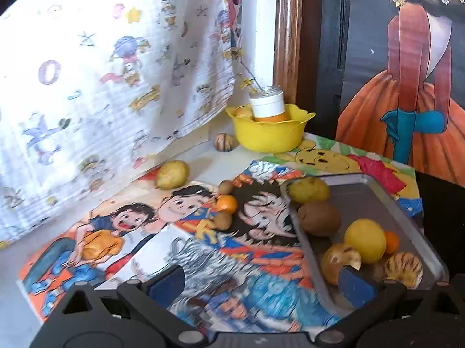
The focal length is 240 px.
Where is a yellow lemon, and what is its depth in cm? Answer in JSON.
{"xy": [364, 235], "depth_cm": 29.1}
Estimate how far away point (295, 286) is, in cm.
28.1
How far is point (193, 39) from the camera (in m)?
0.400
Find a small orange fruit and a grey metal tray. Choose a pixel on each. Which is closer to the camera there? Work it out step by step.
Small orange fruit: pixel (226, 202), depth ≈ 37.2 cm
Grey metal tray: pixel (359, 196), depth ≈ 43.4 cm
Comparison: 37.2 < 43.4
Closer: small orange fruit
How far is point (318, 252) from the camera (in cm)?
32.5
